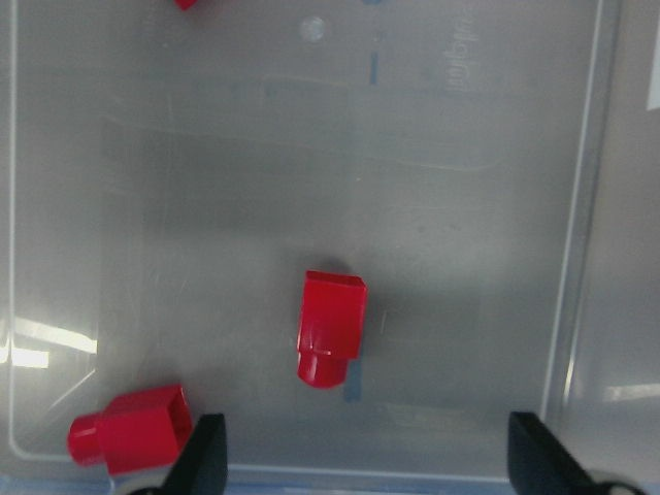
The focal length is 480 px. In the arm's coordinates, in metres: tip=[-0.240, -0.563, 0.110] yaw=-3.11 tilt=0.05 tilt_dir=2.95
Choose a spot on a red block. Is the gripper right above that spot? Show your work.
Red block: pixel (333, 298)
Going straight down, the gripper lands at: (350, 347)
Error right in the picture ≈ -0.008 m
Error up in the picture ≈ 0.025 m
Picture right, in the arm's axes = (cos(yaw), sin(yaw)) = (cos(-3.11), sin(-3.11)) = (-1.000, -0.032)
Picture up, in the arm's axes = (-sin(yaw), cos(yaw)) = (0.032, -1.000)
Move = error right × picture right + error up × picture up = -0.008 × (-1.000, -0.032) + 0.025 × (0.032, -1.000) = (0.009, -0.025) m
Goal = tip + move = (-0.240, -0.563) + (0.009, -0.025) = (-0.231, -0.588) m
Distance to move = √(0.009² + (-0.025)²) = 0.027 m
Lined up (within 0.02 m)? 0.027 ≥ 0.02, so no
